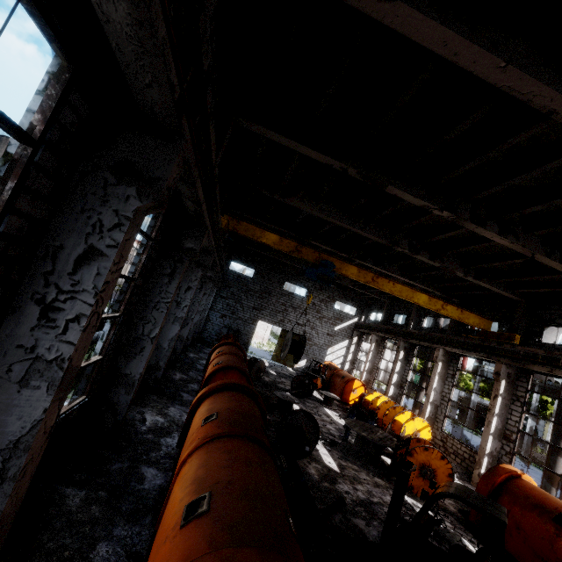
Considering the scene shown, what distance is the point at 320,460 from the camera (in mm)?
11141

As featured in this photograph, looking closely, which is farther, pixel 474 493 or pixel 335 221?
pixel 335 221

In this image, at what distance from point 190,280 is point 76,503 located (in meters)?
8.09

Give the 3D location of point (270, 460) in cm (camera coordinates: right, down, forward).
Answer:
(-21, 351, 549)

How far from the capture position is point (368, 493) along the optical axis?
9.77m

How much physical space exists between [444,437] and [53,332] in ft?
70.9

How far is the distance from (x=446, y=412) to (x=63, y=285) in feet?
71.7

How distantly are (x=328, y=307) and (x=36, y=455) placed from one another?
99.3 ft

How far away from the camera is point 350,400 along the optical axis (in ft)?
76.2

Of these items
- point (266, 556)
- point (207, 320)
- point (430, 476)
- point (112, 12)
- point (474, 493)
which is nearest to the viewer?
point (112, 12)

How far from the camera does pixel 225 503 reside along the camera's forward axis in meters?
3.79

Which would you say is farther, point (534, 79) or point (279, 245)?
point (279, 245)

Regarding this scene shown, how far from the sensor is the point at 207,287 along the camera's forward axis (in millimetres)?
21031

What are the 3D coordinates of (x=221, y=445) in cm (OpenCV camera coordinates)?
(-113, 313, 534)

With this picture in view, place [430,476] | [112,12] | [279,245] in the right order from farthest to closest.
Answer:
[279,245]
[430,476]
[112,12]

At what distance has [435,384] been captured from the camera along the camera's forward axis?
19.1 meters

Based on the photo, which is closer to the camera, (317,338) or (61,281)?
(61,281)

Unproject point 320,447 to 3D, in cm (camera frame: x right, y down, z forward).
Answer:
(173, 735, 1241)

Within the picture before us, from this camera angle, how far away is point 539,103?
5320 millimetres

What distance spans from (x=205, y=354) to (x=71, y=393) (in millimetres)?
12978

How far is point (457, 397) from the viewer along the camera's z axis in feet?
194

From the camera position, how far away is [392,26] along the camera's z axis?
4930 mm

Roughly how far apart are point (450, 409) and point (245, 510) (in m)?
57.0
